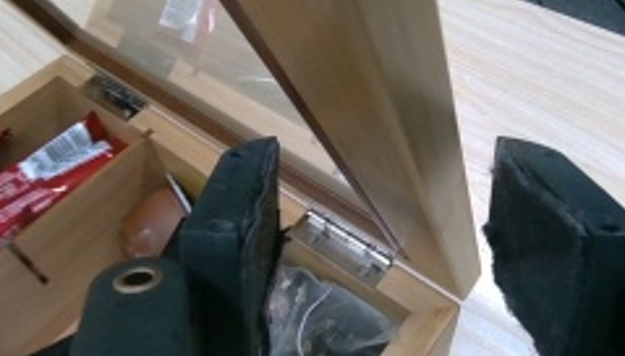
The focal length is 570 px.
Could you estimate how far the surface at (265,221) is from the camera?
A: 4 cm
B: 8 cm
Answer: B
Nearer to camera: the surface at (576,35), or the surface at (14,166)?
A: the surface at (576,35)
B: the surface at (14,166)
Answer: B
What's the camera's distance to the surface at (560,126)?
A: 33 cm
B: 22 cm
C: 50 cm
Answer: A
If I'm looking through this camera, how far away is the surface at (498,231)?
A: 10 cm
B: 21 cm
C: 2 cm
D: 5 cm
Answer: A
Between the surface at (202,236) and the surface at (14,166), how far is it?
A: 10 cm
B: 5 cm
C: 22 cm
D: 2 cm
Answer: C
